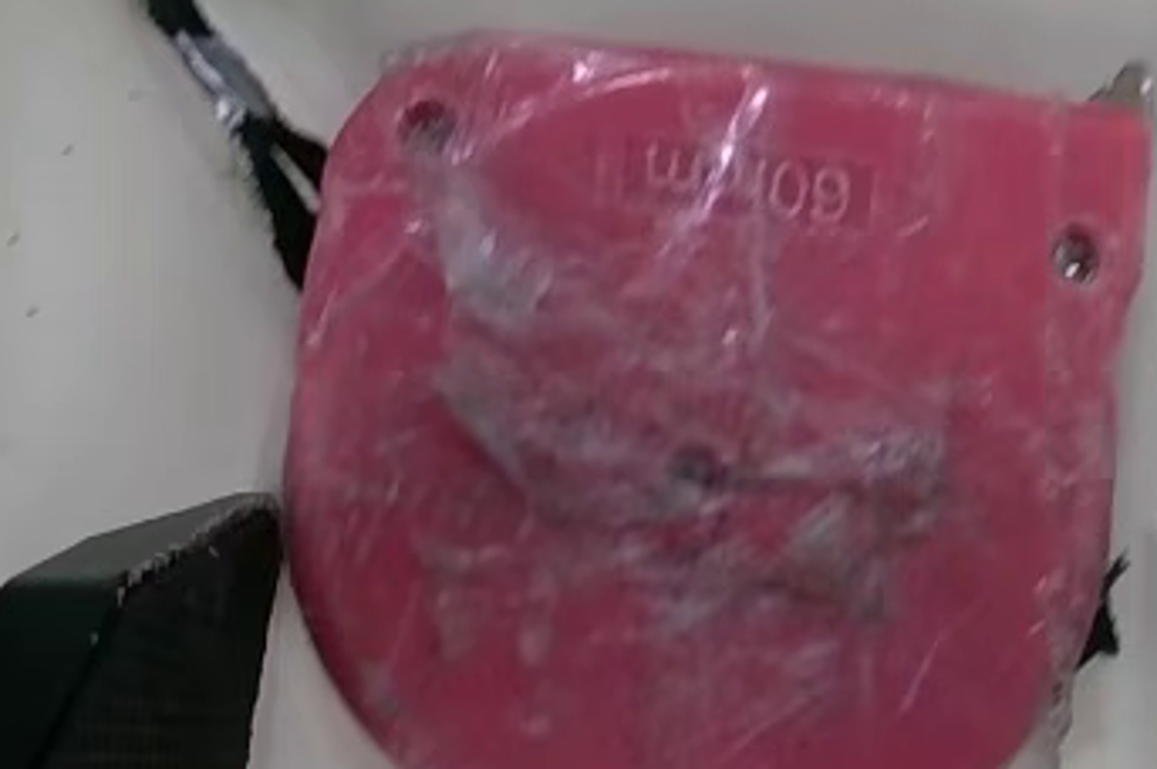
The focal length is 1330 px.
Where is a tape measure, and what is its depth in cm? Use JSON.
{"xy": [683, 392], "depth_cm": 8.7}
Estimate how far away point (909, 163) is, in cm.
8.9
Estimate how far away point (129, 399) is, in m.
0.102
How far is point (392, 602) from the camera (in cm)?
8.8
